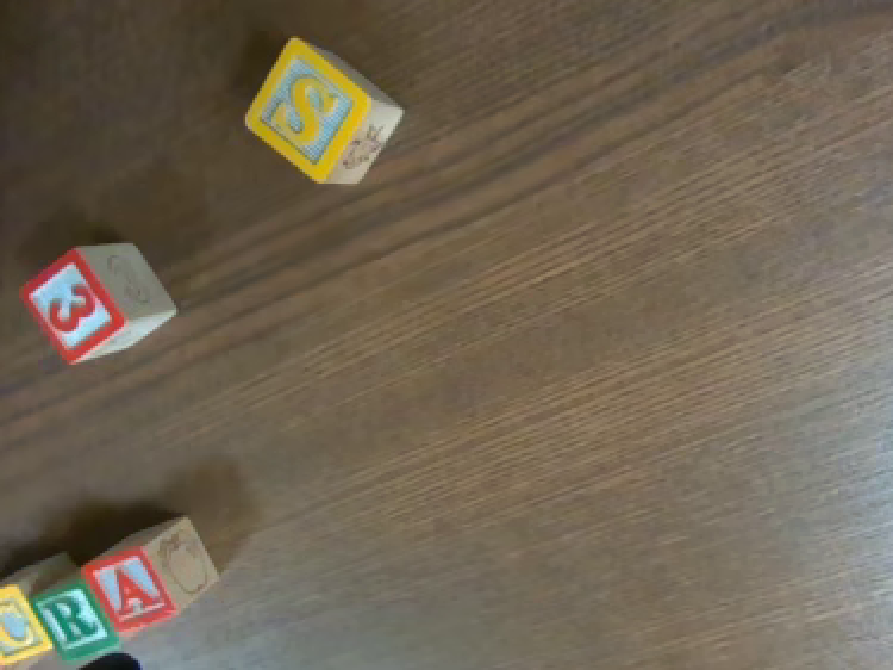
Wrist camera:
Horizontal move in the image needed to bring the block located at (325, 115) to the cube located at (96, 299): left.
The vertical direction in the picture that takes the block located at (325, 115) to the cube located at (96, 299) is down.
